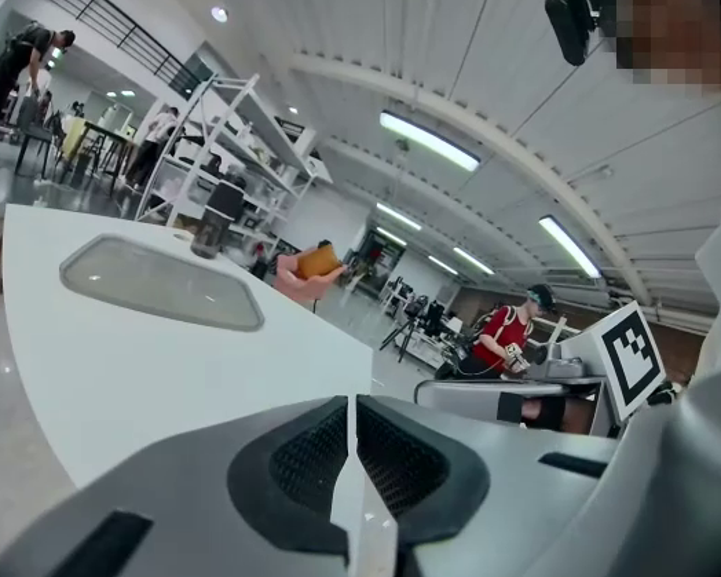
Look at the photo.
Between the spot at pixel (471, 265) and the spot at pixel (174, 183), the one that comes first in depth is the spot at pixel (174, 183).
In this photo, of the spot at pixel (427, 164) and the spot at pixel (361, 259), the one closer to the camera is the spot at pixel (427, 164).
The real-world distance between the spot at pixel (174, 183) and the spot at pixel (366, 368) is approximately 2.3 metres.
The spot at pixel (366, 368) sits 0.5 metres from the camera.
Comparing how far the spot at pixel (457, 240) and the spot at pixel (259, 255) are from the camera, the nearer is the spot at pixel (259, 255).
